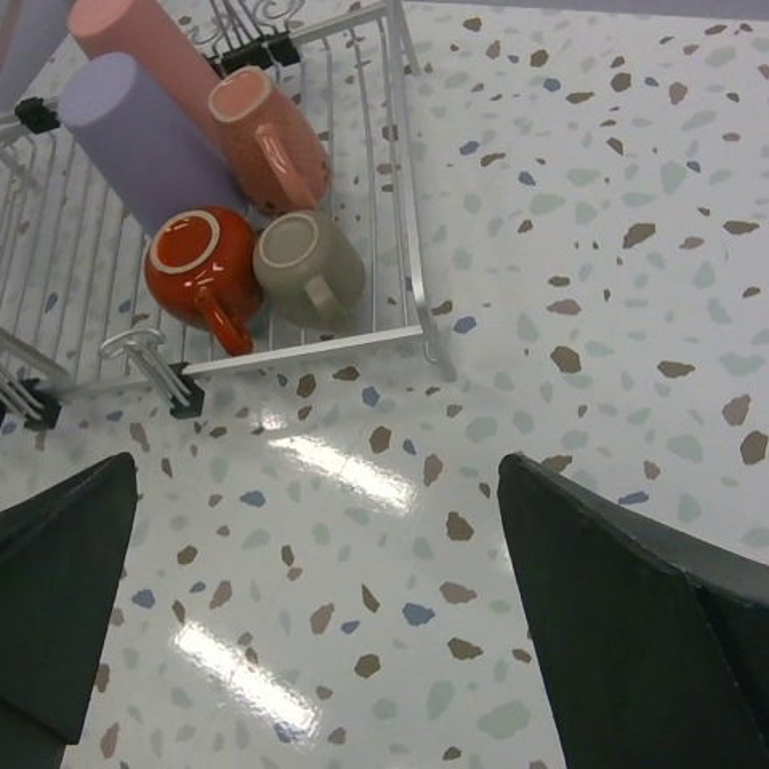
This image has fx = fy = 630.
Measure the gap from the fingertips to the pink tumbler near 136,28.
Around 40 cm, I'd say.
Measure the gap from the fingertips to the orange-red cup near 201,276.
Around 28 cm, I'd say.
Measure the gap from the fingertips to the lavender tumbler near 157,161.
Around 33 cm, I'd say.
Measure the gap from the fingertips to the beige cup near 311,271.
Around 25 cm, I'd say.
